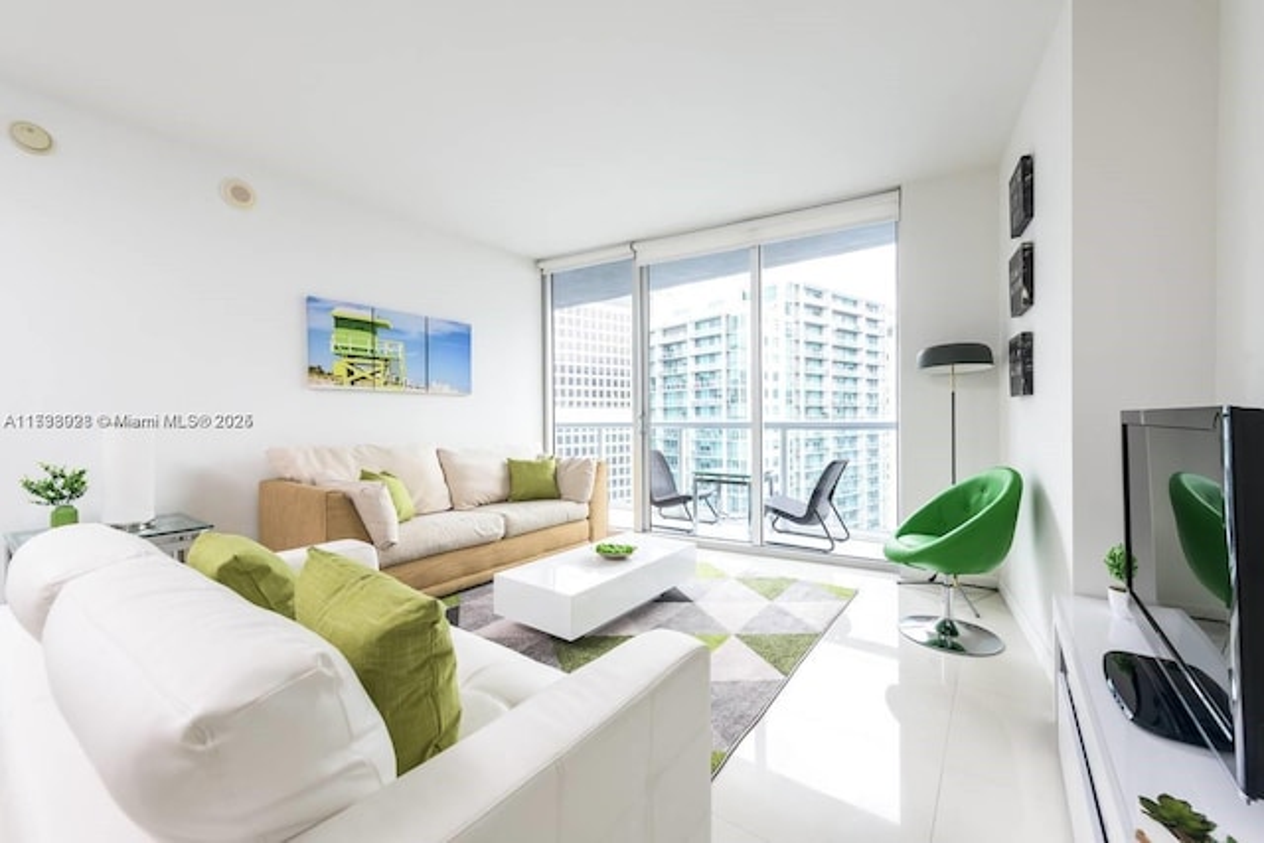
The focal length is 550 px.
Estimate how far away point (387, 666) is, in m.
0.91
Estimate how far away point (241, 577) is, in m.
1.28
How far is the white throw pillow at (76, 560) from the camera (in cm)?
109.8
